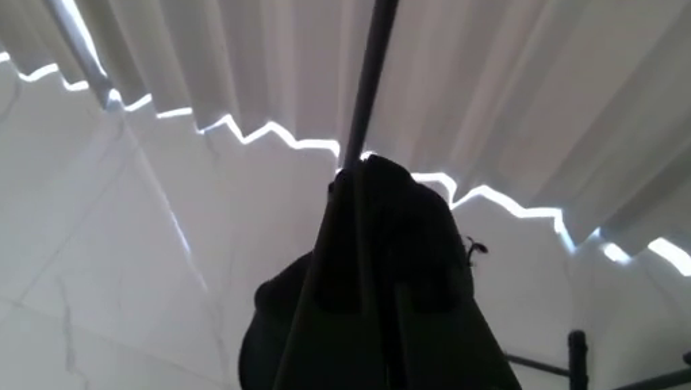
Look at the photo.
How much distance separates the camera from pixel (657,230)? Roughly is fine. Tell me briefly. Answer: Maybe 4 feet.
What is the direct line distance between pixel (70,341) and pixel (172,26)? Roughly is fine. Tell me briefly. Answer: ~3 feet
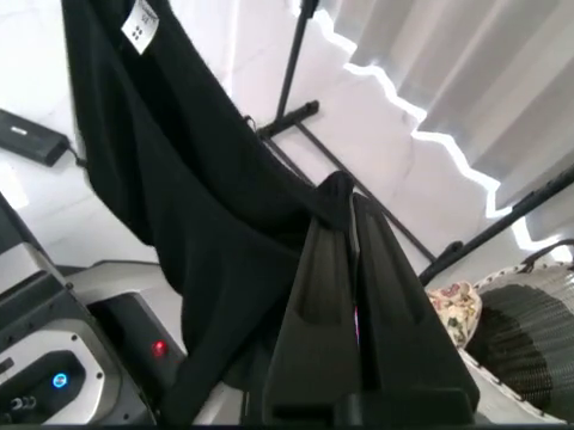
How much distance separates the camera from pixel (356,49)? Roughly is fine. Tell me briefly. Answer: Maybe 5 feet.
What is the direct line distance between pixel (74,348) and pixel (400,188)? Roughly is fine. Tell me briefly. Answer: ~4 feet
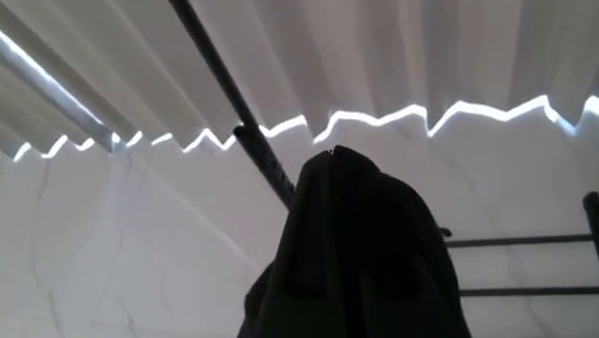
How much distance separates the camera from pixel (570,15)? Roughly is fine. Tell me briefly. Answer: Maybe 4 feet.
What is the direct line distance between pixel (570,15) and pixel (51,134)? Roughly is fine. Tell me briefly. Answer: ~6 feet
